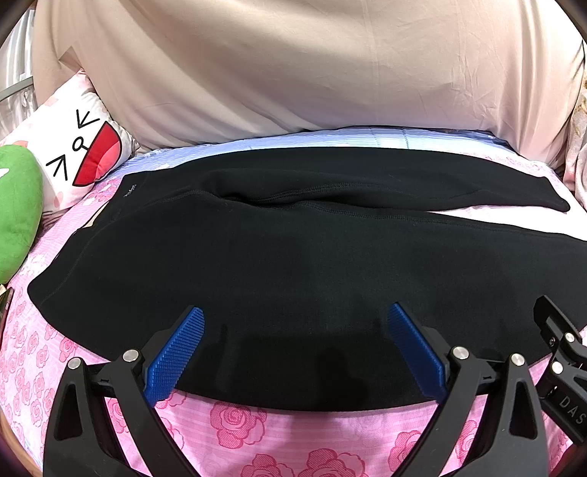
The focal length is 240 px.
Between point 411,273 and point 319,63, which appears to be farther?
point 319,63

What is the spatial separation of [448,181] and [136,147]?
28.52 inches

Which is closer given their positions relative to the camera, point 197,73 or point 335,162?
point 335,162

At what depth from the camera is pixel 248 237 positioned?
8.14 inches

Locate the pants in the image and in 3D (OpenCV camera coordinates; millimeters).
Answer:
[279, 263], at (-11, 19, 183)

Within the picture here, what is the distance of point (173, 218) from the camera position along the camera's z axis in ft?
0.733

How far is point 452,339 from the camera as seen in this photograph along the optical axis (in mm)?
118

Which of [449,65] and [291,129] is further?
[291,129]

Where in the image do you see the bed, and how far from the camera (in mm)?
[227, 420], 104 mm

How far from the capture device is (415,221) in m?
0.205

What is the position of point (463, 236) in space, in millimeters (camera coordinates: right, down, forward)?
(163, -2, 184)

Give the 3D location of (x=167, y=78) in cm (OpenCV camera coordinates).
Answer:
(-25.8, -32.8, 34.9)

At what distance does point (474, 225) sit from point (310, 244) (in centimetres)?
17.5

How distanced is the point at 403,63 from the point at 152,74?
482 mm

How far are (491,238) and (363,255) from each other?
0.477ft

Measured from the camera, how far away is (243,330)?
14.3cm

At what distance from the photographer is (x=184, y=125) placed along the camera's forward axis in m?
0.452

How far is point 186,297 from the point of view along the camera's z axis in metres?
0.164

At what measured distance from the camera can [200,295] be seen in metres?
0.164
